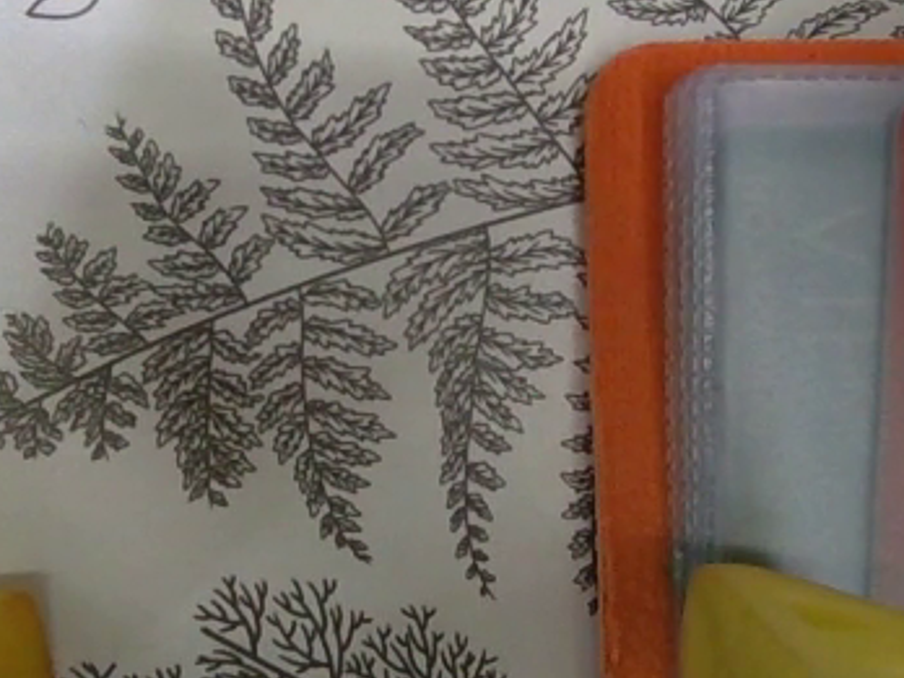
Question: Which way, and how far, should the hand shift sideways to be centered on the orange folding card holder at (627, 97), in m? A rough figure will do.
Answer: right by 0.03

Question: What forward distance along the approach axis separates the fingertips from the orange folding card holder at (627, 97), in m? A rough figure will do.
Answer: 0.03

